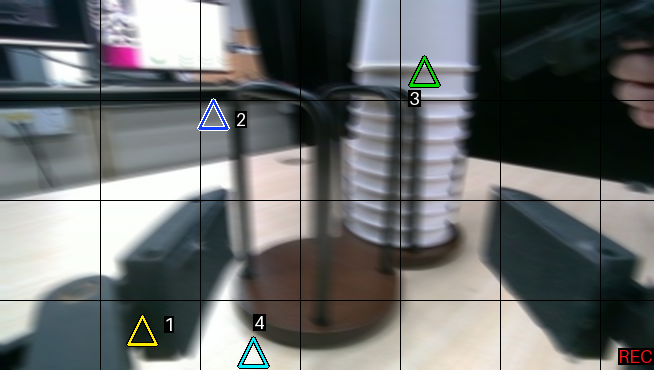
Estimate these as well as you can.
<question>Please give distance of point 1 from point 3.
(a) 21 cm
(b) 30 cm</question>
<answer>a</answer>
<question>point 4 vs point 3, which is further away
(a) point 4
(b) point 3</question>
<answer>b</answer>
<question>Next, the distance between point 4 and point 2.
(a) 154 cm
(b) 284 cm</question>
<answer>a</answer>
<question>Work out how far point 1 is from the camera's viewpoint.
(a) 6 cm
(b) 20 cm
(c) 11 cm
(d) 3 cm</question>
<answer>a</answer>
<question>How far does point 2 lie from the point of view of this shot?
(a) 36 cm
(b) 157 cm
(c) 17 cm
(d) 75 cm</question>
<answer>b</answer>
